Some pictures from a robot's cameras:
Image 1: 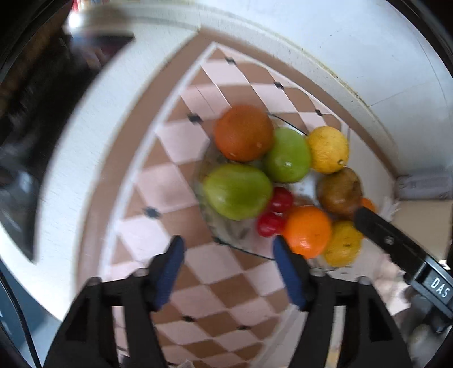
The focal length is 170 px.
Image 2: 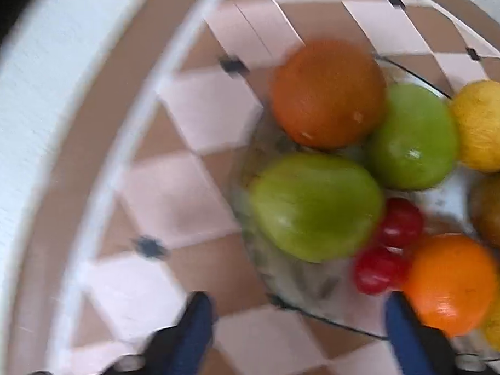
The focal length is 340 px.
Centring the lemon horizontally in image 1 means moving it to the left.
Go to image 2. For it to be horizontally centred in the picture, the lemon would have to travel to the left.
